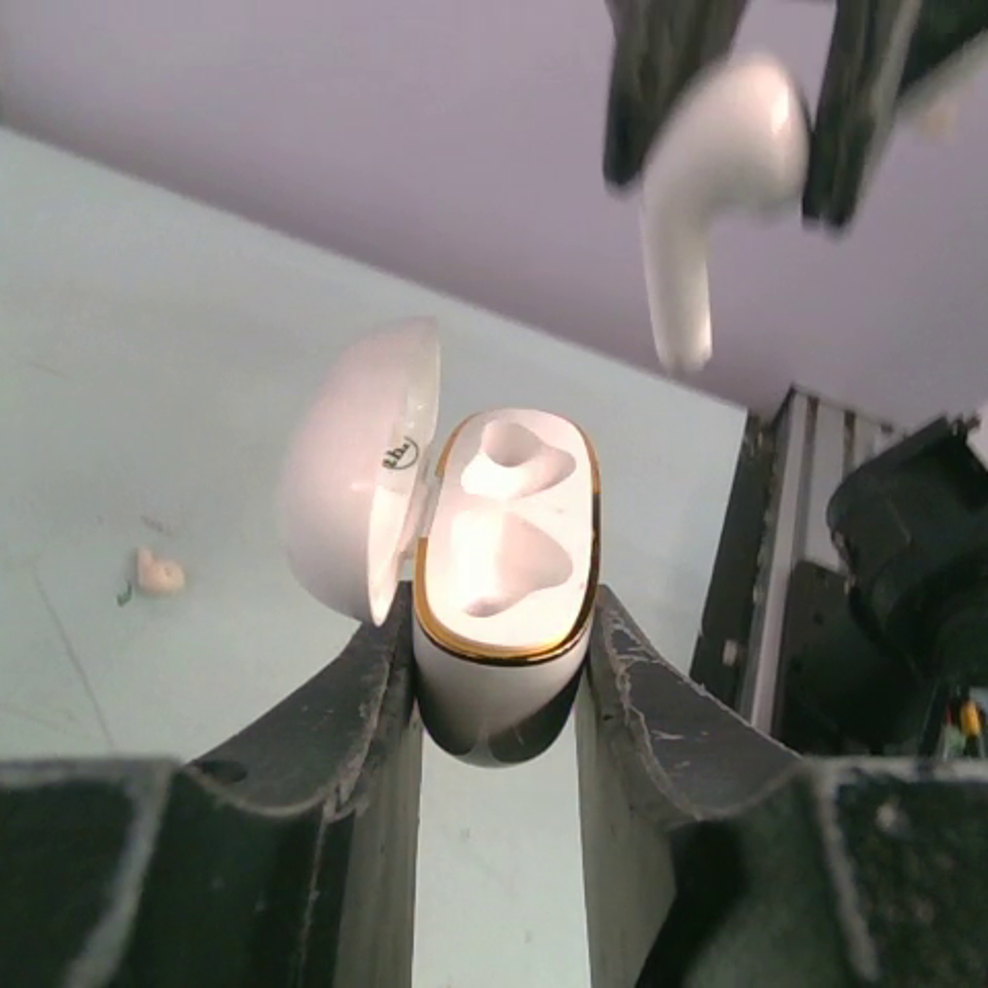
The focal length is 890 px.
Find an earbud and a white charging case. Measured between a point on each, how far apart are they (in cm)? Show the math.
Earbud: pixel (727, 159), depth ≈ 7.8 cm
White charging case: pixel (490, 513), depth ≈ 11.7 cm
Gap in the image plane ≈ 3.9 cm
Depth gap = 11.7 - 7.8 = 3.9 cm
Straight-line distance = sqrt(gap in the image plane^2 + depth gap^2) = sqrt(3.9^2 + 3.9^2) = 5.5 cm
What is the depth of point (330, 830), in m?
0.065
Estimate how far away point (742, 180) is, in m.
0.079
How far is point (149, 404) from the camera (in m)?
0.494
